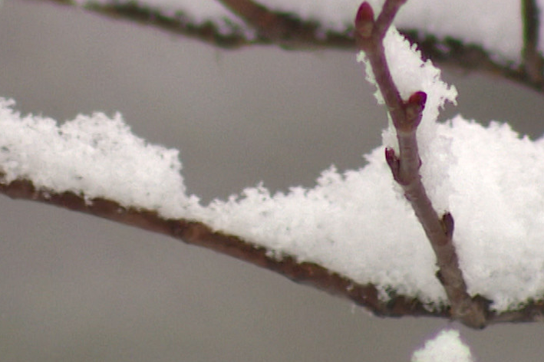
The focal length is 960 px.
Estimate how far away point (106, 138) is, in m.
0.158
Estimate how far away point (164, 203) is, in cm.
15.3
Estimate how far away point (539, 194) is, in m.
0.160
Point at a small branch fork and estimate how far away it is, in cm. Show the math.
Pixel: (410, 156)
Opposite edges: (367, 2), (463, 324)
Span in the image = √((463 - 367)² + (324 - 2)²) = 336 px
Physical span ≈ 4.0 cm
Distance from the camera = focal length × physical span / span in the image = 960 × 4.0 / 336 = 11.4 cm
